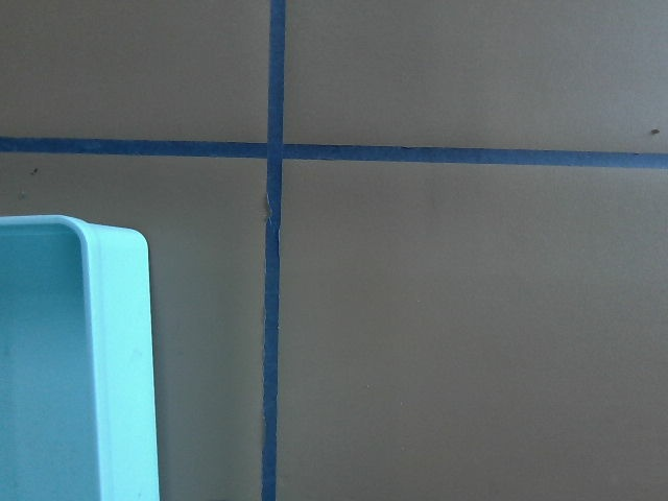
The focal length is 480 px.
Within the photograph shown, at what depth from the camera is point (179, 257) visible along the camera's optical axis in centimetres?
33.1

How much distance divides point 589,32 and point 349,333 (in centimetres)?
26.5

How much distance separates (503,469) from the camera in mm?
345

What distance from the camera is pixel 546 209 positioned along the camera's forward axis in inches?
13.21

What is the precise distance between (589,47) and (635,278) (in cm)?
16.4

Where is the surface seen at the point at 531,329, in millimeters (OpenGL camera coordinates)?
(138, -57, -340)

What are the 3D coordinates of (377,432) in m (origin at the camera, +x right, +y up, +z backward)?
(0.030, -0.130, -0.342)

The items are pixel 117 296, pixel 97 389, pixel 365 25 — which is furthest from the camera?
pixel 365 25

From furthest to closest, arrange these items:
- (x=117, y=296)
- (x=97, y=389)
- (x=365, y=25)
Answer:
(x=365, y=25) → (x=117, y=296) → (x=97, y=389)

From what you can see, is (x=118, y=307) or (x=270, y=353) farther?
(x=270, y=353)

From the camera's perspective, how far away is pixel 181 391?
1.104 feet

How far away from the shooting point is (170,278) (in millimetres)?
332

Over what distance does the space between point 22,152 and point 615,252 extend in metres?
0.414

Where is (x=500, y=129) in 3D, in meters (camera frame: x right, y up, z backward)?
(0.113, 0.082, -0.332)

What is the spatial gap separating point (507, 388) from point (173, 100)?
30.6cm

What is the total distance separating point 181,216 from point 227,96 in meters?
0.087

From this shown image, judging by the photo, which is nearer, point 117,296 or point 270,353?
point 117,296

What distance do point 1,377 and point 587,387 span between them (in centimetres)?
40.7

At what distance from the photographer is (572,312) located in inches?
13.40

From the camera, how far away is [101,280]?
24.4 cm

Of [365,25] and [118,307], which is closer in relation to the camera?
[118,307]

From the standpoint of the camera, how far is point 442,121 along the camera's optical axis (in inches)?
13.01

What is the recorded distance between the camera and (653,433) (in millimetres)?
347
